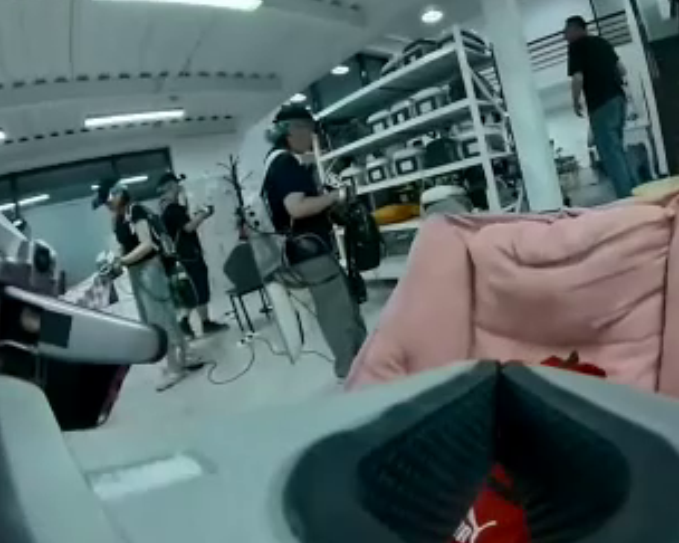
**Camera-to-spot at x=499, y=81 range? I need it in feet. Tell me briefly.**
The spot at x=499, y=81 sits 8.2 ft from the camera.

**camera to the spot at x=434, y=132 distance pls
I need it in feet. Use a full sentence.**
Seen from the camera, the spot at x=434, y=132 lies at a depth of 10.8 ft.

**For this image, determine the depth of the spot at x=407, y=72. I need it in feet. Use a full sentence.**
The estimated depth of the spot at x=407, y=72 from the camera is 8.7 ft.

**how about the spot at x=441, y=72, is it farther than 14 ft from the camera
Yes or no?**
No

